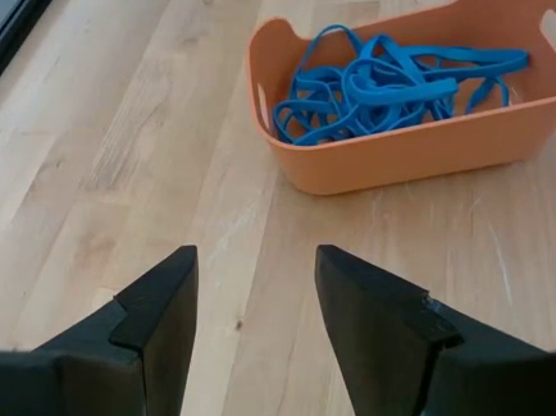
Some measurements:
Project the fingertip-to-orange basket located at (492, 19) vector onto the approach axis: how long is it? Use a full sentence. The approach depth from the fingertips to the orange basket is about 6.1 in.
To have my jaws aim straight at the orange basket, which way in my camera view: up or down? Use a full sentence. In the camera picture, the vertical way to aim at the orange basket is up.
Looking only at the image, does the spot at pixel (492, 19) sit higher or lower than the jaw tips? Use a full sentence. The spot at pixel (492, 19) is higher in the image.
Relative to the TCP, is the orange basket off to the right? Yes.
